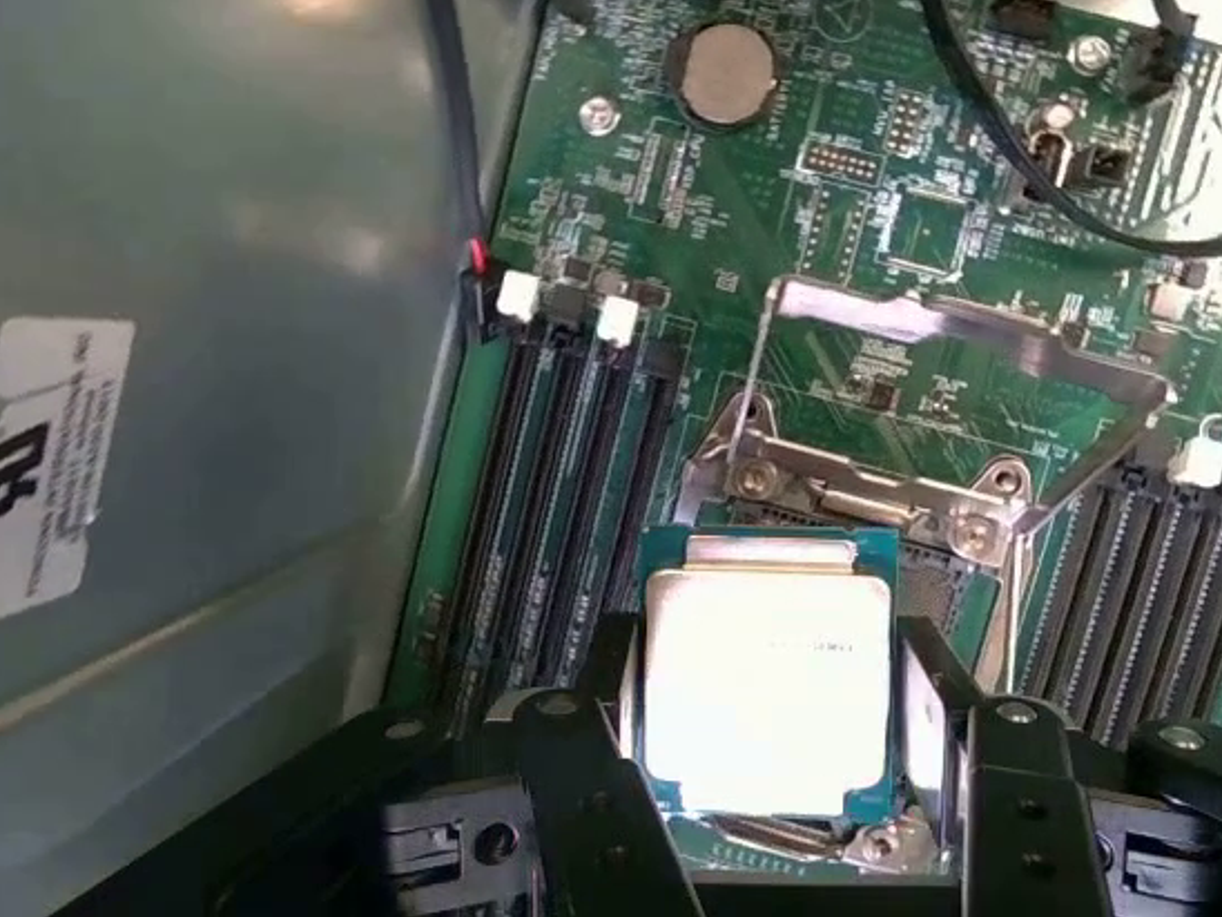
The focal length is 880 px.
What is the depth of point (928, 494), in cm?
18.1
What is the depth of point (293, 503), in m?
0.140
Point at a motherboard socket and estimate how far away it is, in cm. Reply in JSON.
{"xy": [879, 500], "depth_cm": 18.2}
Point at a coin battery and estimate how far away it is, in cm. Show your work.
Pixel: (723, 72)
Opposite edges: (665, 74), (779, 74)
Size in pixels = 779 - 665 = 114 px
Physical size ≈ 2.3 cm
Depth = focal length * physical size / size in pixels = 880 * 2.3 / 114 = 17.8 cm
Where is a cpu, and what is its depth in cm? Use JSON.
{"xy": [768, 681], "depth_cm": 14.0}
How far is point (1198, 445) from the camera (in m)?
0.165
